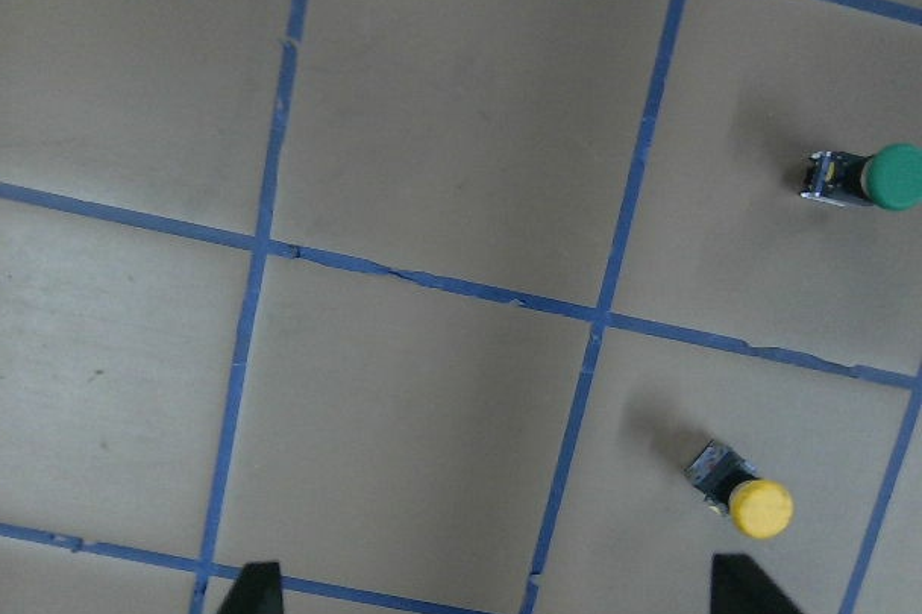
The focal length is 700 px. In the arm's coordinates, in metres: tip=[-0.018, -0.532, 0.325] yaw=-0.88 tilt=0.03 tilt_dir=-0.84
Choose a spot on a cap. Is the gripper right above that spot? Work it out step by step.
Cap: pixel (762, 502)
Spot straight below the gripper: (447, 356)
Gap right in the picture ≈ 0.190 m
Gap up in the picture ≈ -0.084 m
Picture right, in the arm's axes = (cos(yaw), sin(yaw)) = (cos(-0.88), sin(-0.88)) = (0.637, -0.771)
Picture up, in the arm's axes = (-sin(yaw), cos(yaw)) = (0.771, 0.637)
Move = gap right × picture right + gap up × picture up = 0.190 × (0.637, -0.771) + (-0.084) × (0.771, 0.637) = (0.056, -0.200) m
Goal = tip + move = (-0.018, -0.532) + (0.056, -0.200) = (0.038, -0.732) m
Length of the move = √(0.056² + (-0.200)²) = 0.208 m
Lined up (within 0.02 m)? 0.208 ≥ 0.02, so no
